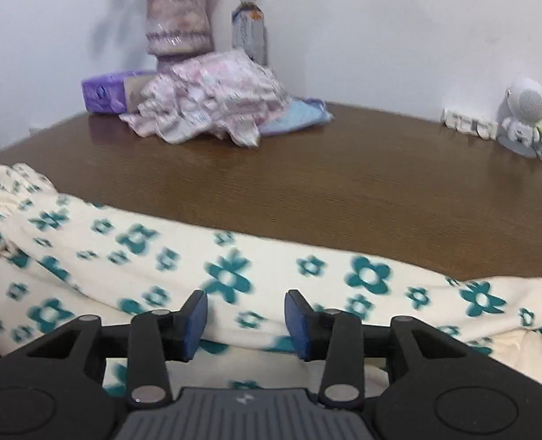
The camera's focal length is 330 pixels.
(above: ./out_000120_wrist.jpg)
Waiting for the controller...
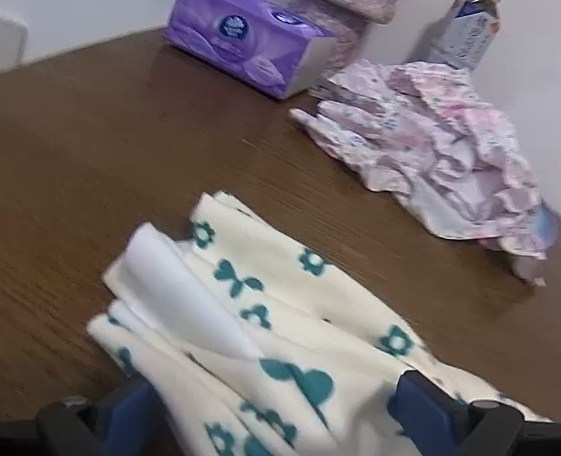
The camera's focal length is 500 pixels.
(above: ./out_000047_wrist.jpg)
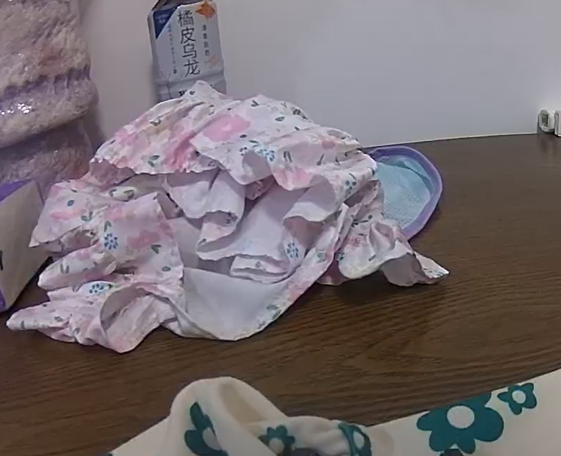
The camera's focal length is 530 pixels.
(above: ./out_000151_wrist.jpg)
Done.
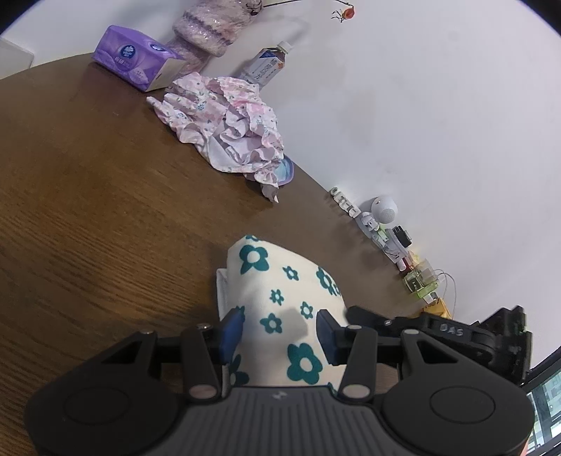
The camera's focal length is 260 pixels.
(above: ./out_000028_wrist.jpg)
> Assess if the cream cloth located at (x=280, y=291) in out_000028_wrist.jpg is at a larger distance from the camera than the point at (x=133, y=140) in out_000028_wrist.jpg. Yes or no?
No.
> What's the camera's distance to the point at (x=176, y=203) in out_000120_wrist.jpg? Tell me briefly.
Close to 277mm.
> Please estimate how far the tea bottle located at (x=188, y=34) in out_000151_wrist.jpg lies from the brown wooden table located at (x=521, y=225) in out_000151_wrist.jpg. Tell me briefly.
Around 318mm.
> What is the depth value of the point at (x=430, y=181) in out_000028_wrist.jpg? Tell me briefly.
It's about 740mm away.
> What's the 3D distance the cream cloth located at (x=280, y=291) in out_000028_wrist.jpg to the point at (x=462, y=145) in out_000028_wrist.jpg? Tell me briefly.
Around 839mm.
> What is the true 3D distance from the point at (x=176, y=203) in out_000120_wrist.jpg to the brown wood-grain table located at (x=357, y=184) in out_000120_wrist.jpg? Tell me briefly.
Roughly 171mm in a straight line.
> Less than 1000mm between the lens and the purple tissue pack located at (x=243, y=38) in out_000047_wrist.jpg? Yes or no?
Yes.
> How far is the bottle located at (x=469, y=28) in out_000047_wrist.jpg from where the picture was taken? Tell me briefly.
I'd say 517mm.
